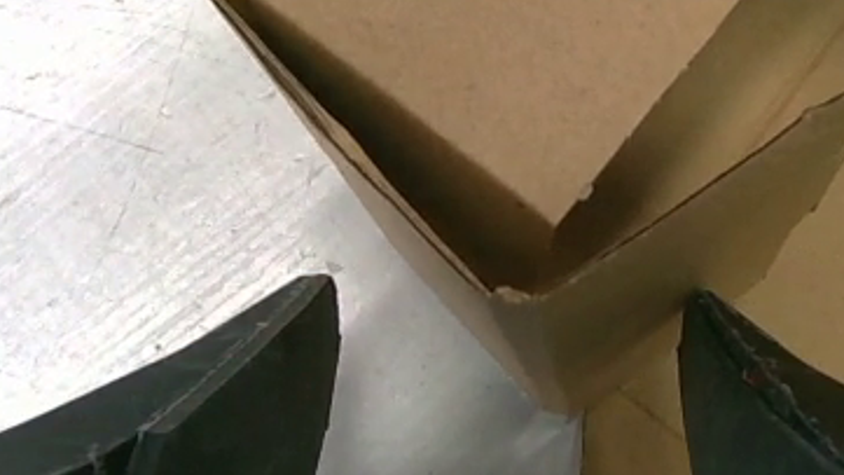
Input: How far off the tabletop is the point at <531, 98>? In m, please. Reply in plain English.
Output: Its height is 0.093 metres.
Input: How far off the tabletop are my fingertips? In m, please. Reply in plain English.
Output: The drop is 0.041 metres.
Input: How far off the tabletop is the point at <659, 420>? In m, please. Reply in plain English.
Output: Its height is 0.000 metres.
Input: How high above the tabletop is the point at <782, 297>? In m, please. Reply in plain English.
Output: Its height is 0.000 metres.
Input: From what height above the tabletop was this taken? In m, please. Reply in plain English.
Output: It's 0.189 metres up.
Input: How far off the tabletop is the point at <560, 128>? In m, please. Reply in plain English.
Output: Its height is 0.094 metres.
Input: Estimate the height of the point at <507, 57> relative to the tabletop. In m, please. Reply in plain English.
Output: Its height is 0.092 metres.
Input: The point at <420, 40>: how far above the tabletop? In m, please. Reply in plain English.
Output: It's 0.090 metres up.
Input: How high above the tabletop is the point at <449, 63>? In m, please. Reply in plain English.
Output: Its height is 0.091 metres.
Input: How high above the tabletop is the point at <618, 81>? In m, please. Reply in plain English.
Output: Its height is 0.095 metres.
